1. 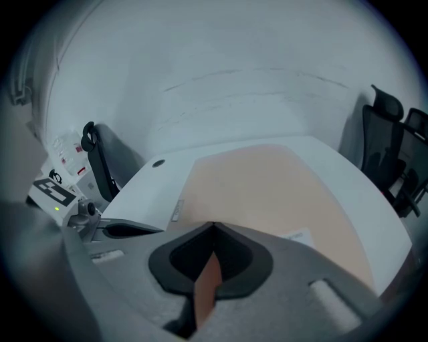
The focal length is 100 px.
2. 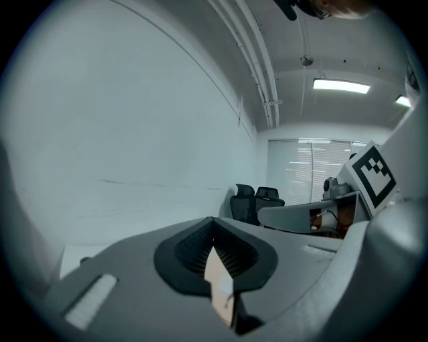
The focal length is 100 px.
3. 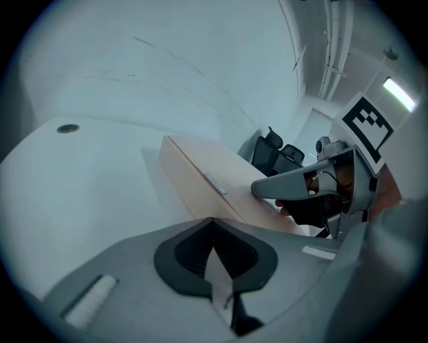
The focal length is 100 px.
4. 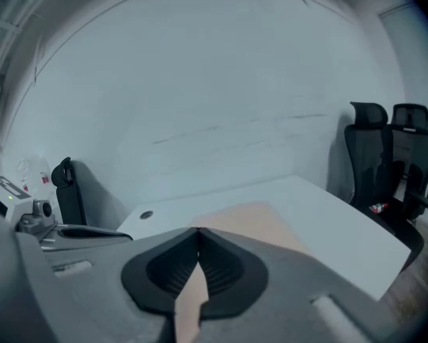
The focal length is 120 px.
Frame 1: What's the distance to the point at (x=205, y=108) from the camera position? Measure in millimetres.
407

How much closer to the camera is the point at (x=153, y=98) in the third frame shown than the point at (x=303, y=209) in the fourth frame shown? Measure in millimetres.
70

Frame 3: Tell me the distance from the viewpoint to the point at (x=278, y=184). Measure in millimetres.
108

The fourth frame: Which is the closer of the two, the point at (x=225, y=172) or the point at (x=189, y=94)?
point at (x=189, y=94)

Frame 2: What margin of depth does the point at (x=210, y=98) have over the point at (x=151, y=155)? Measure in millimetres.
374

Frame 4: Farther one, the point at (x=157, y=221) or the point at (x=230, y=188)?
point at (x=230, y=188)

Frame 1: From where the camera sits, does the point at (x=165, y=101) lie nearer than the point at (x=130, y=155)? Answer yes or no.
Yes.

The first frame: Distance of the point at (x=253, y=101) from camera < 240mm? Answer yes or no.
No.

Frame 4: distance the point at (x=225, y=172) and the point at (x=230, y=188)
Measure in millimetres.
94

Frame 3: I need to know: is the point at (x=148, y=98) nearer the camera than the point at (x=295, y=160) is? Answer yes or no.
Yes.

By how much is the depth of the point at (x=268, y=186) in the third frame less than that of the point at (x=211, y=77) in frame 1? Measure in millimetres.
209

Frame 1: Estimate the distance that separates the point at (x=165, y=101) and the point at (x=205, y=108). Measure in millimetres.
193

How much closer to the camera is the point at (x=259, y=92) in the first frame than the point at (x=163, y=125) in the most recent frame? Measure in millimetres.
154

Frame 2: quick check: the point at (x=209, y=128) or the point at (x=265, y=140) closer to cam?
point at (x=209, y=128)

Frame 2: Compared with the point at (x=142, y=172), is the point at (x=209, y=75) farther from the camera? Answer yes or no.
Yes.

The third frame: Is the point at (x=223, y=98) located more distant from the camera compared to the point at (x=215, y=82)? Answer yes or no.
Yes.

